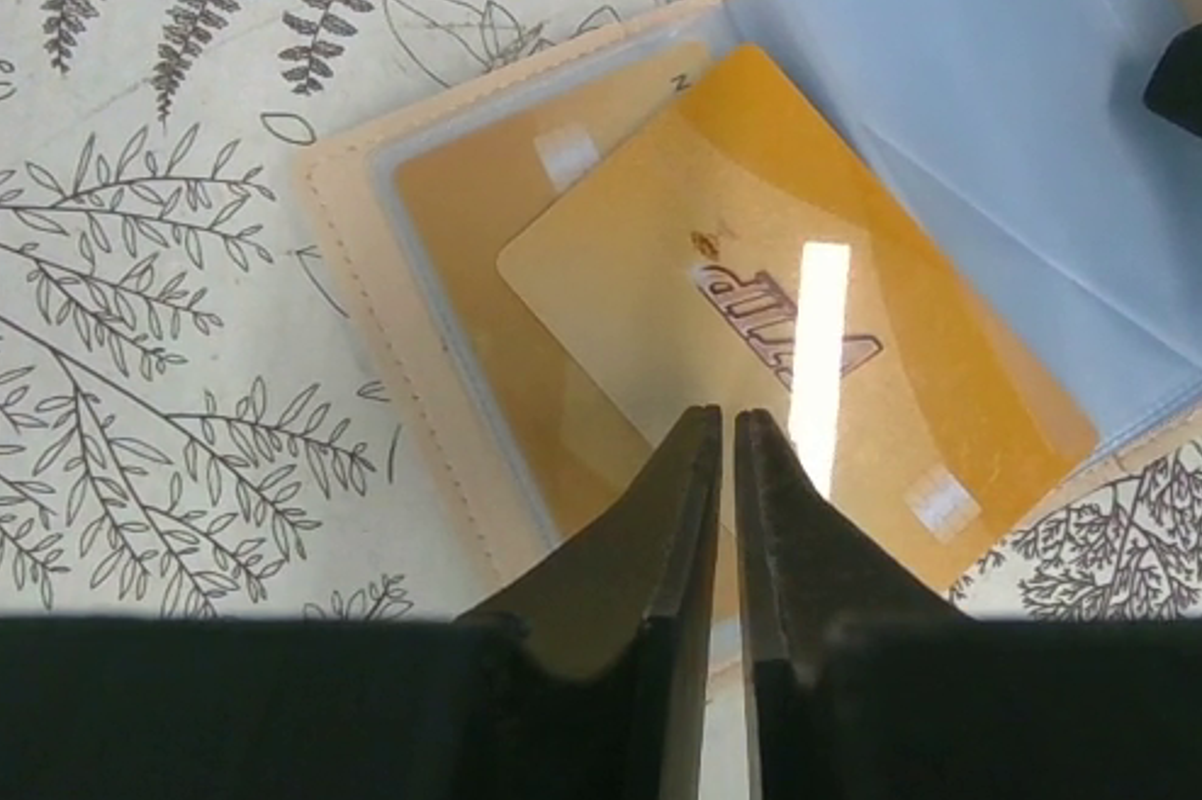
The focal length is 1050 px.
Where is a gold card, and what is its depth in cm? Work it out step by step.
Position in the image: (728, 271)
Edges: (619, 149), (979, 554)
Span in the image = √((979 - 619)² + (554 - 149)²) = 542 px
True span ≈ 8.3 cm
Distance from the camera = focal length · true span / span in the image = 1050 · 8.3 / 542 = 16.1 cm
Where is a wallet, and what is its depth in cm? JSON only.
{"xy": [964, 20], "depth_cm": 17.2}
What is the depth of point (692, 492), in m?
0.112
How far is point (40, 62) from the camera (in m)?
0.168
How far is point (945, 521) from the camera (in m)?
0.158
